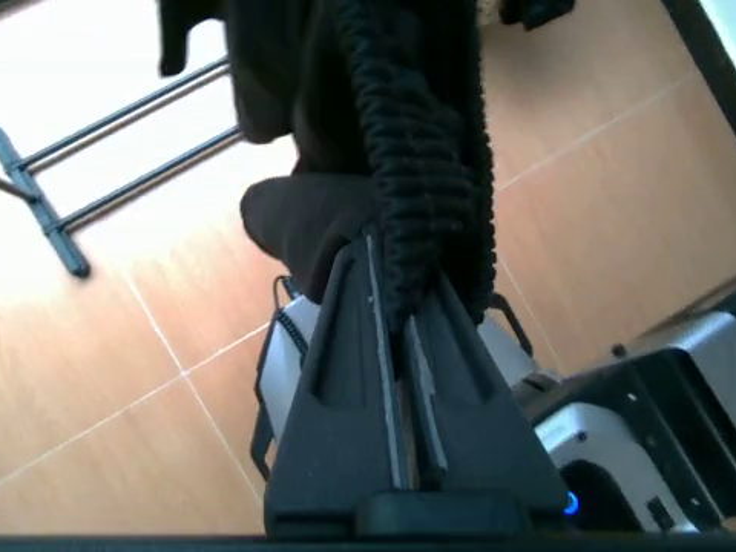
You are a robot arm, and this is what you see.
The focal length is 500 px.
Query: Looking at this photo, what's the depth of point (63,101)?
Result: 114.2 cm
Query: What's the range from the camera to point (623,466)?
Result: 37.5 cm
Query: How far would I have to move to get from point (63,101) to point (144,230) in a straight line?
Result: 35.9 cm
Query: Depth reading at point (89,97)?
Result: 115.3 cm
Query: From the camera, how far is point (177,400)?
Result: 115.6 cm
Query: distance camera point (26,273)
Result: 110.9 cm
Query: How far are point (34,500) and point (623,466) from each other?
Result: 123.5 cm
